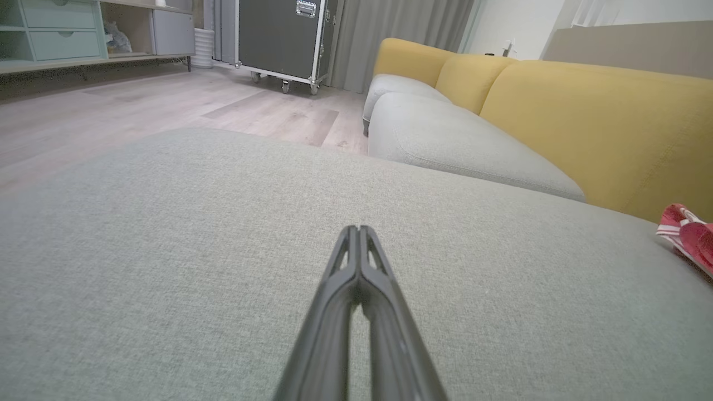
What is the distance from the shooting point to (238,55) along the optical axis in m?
2.332

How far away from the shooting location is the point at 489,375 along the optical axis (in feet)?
0.574

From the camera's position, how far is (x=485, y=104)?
60.95 inches

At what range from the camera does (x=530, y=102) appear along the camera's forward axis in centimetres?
112.6

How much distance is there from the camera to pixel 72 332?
145mm

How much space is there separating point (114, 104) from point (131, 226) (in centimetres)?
176.5

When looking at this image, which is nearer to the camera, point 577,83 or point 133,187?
point 133,187

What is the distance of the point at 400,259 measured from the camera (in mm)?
241

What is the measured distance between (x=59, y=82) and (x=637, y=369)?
260.7cm

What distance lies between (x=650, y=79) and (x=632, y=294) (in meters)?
0.778

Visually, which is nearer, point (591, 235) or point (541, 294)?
point (541, 294)

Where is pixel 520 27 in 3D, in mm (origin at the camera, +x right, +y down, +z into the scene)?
(1174, -1328, 1887)

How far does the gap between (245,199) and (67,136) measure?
1.351 metres

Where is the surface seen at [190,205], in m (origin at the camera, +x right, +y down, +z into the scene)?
(-0.154, -0.006, 0.249)

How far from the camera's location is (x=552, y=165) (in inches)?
32.46

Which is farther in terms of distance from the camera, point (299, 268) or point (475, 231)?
point (475, 231)

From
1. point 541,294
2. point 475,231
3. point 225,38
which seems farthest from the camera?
point 225,38

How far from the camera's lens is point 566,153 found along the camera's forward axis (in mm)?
867

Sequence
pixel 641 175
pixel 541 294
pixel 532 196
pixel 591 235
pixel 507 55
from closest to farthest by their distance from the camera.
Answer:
1. pixel 541 294
2. pixel 591 235
3. pixel 532 196
4. pixel 641 175
5. pixel 507 55

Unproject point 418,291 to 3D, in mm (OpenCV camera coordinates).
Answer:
(49, 63, 216)

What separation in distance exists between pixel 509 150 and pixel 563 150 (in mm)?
249

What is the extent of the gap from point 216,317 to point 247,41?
9.003 ft

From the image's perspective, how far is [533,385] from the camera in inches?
6.87
